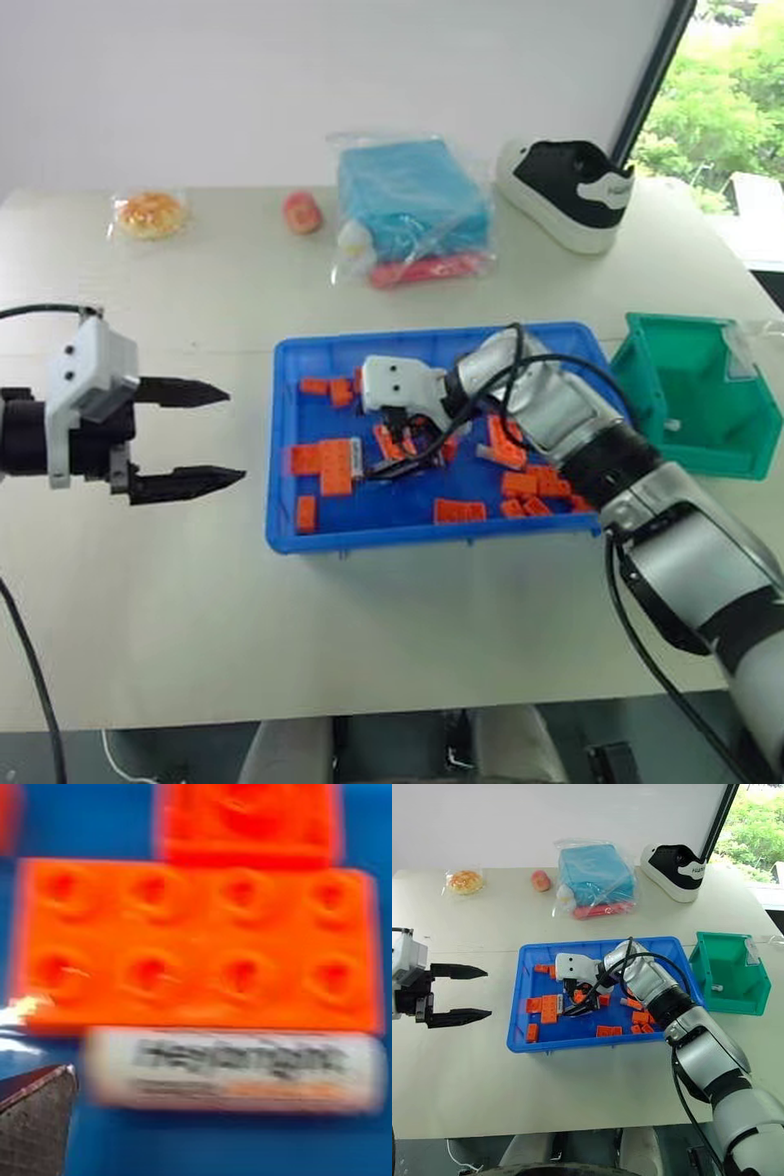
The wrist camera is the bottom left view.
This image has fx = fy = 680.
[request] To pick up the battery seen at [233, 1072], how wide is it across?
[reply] ~14 mm
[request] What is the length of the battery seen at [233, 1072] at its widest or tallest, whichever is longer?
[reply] ~54 mm
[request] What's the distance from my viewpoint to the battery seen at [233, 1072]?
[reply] ~119 mm
